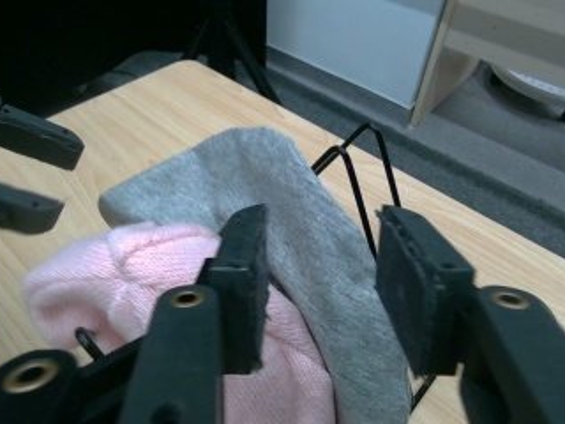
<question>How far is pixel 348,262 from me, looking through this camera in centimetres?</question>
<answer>roughly 13.8 cm</answer>
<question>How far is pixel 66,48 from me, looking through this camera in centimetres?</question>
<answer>roughly 128.5 cm</answer>
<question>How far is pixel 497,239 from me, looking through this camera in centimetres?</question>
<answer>roughly 36.7 cm</answer>
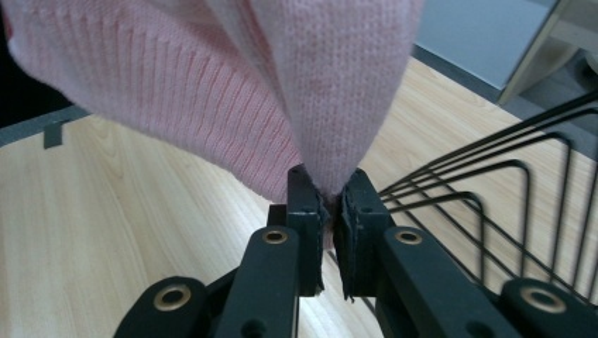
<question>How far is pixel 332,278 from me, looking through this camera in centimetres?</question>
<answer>roughly 27.5 cm</answer>
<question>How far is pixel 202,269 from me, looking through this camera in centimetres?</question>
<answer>roughly 28.1 cm</answer>
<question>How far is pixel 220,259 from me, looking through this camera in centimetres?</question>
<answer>roughly 28.7 cm</answer>
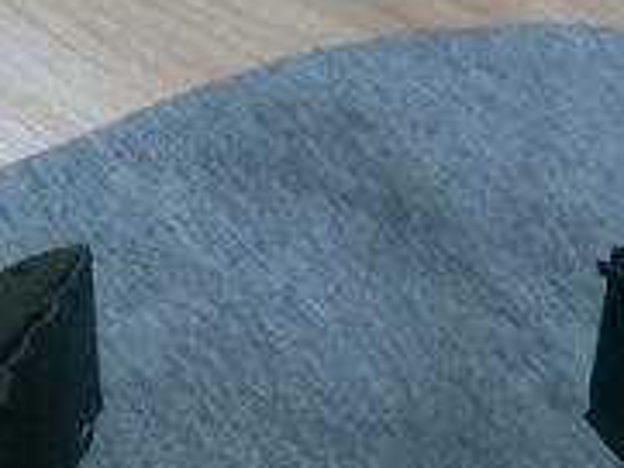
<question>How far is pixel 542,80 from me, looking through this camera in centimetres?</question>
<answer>roughly 14.7 cm</answer>
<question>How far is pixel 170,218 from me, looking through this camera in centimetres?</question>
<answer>roughly 12.8 cm</answer>
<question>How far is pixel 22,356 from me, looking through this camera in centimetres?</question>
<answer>roughly 7.0 cm</answer>
